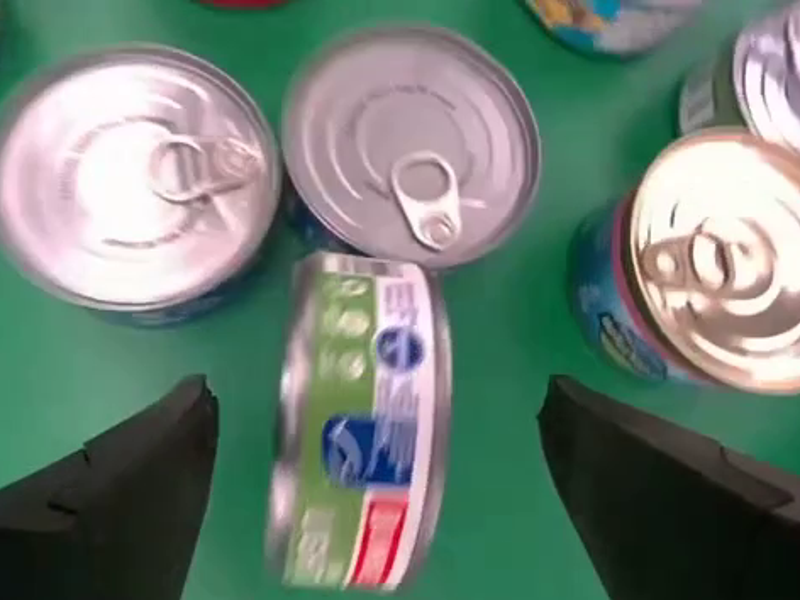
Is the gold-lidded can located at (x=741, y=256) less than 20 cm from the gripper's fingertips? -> yep
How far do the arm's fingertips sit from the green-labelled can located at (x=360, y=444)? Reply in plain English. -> The gap between the jaw tips and the green-labelled can located at (x=360, y=444) is about 10 mm.
